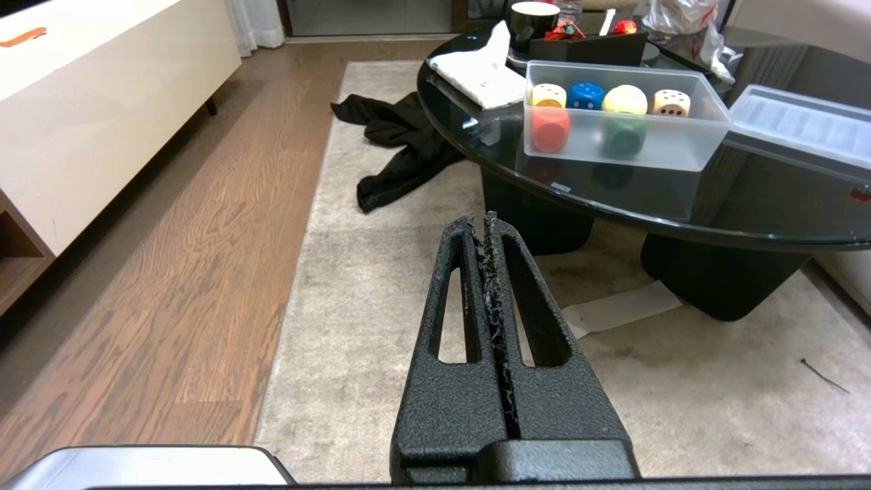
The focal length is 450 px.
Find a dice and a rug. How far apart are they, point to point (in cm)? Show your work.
Dice: pixel (669, 99), depth ≈ 64.3 cm
Rug: pixel (730, 412), depth ≈ 77.2 cm
Offset across the image ≈ 53.1 cm
Depth offset = 77.2 - 64.3 = 12.9 cm
Straight-line distance = √(offset across the image² + depth offset²) = √(53.1² + 12.9²) = 54.6 cm
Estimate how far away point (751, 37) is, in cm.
102.7
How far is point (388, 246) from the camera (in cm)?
109.4
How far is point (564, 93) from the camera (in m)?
0.657
